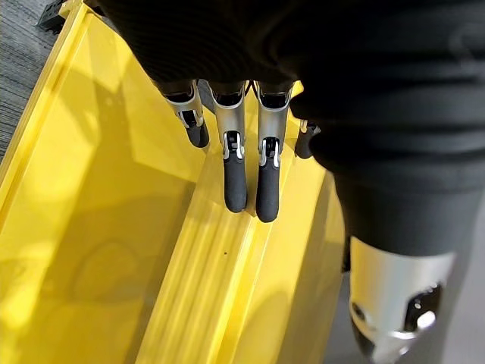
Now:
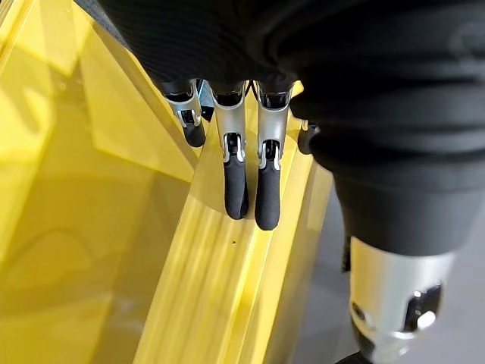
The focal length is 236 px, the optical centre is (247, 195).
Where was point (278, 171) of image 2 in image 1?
moved
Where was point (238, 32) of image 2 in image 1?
on the gripper
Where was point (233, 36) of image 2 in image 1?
on the gripper
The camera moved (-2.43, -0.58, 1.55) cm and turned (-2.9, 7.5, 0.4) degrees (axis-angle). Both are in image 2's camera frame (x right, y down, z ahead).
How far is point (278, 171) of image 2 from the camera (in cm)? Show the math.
In image 1: it moved, so can't triangulate
Estimated depth ~ 12.4 cm
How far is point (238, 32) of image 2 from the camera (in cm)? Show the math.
In image 1: it moves with the camera, so can't triangulate
Estimated depth ~ 6.1 cm
